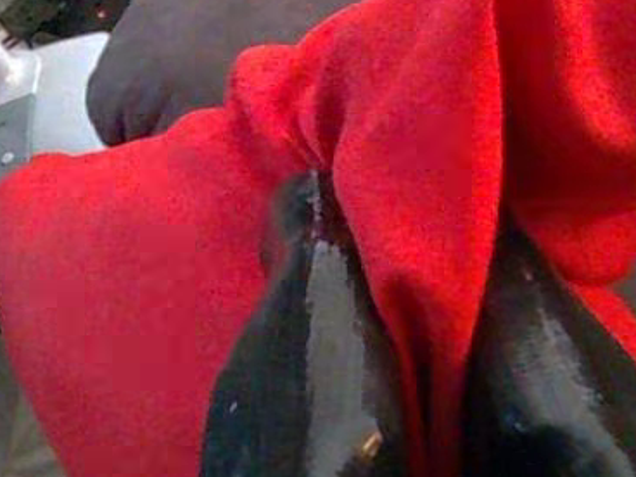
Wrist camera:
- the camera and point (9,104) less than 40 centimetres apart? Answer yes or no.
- No.
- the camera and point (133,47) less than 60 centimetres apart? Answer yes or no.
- Yes.
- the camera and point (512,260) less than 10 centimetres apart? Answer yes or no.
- Yes.
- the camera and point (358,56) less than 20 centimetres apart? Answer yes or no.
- Yes.
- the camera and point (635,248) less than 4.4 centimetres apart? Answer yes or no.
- No.
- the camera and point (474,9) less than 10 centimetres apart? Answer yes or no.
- Yes.
